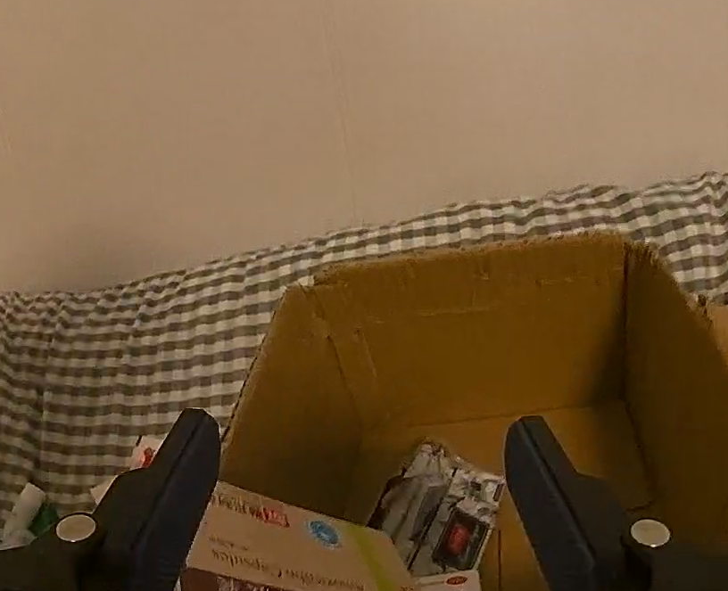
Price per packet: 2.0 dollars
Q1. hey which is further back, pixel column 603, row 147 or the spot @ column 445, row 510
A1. pixel column 603, row 147

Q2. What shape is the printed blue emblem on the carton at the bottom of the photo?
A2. Round

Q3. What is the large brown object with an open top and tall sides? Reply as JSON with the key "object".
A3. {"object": "cardboard box"}

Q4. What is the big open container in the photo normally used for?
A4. Storing or shipping things

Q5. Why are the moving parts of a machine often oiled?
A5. Oil reduces friction and wear between the moving parts.

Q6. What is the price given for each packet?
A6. The price is 2.0 dollars per packet.

